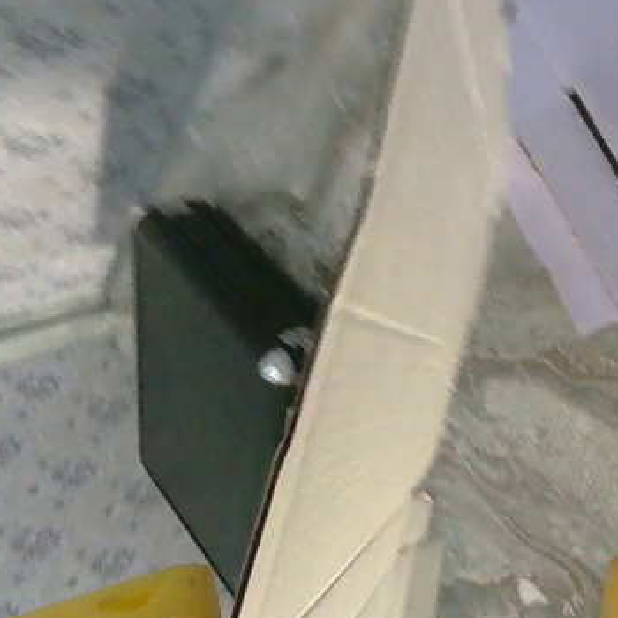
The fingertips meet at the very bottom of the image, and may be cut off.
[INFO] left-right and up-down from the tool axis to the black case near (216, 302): 12.4 centimetres to the left, 10.3 centimetres down
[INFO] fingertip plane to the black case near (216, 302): 35.2 centimetres
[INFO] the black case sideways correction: 12.4 centimetres to the left
